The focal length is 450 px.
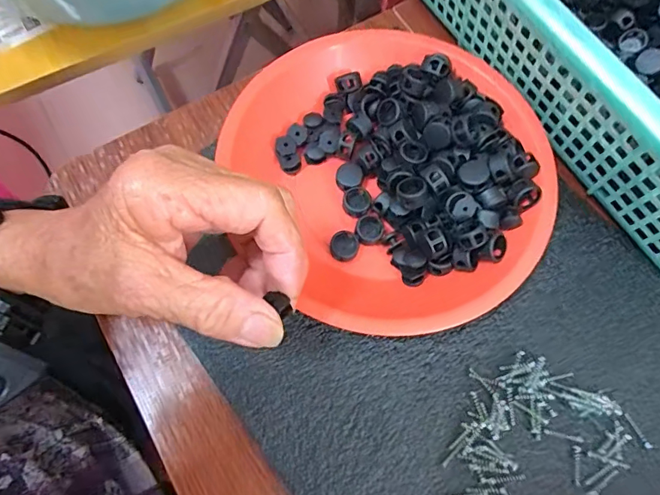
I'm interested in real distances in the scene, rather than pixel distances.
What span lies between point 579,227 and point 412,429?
0.165m

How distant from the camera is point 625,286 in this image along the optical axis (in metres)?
0.271

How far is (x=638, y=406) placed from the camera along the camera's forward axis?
0.249 metres

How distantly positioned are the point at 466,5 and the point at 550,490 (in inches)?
11.59

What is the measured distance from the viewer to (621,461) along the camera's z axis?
0.237 metres

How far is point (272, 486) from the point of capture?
241 mm

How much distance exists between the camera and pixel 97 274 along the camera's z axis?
16.4 cm

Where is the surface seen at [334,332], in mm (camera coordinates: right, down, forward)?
(3, 49, 258)

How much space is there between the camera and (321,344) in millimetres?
256

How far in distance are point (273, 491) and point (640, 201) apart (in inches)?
10.23

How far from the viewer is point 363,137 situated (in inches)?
11.32

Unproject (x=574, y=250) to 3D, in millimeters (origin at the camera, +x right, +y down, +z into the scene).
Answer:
(153, 2, 279)

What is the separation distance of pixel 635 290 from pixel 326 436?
203 mm

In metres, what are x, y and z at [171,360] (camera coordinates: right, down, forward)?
(-0.092, 0.065, 0.259)

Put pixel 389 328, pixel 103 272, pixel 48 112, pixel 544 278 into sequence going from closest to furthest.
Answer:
pixel 103 272 → pixel 389 328 → pixel 544 278 → pixel 48 112

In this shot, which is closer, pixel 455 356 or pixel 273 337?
pixel 273 337

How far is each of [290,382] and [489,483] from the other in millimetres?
116

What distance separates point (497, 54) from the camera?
0.299 meters

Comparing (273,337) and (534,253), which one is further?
(534,253)

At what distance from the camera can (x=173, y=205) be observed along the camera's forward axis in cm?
15.6

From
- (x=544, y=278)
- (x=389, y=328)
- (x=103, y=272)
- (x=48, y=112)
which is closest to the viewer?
(x=103, y=272)

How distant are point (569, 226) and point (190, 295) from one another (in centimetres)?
23.8

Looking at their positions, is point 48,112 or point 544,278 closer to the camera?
point 544,278
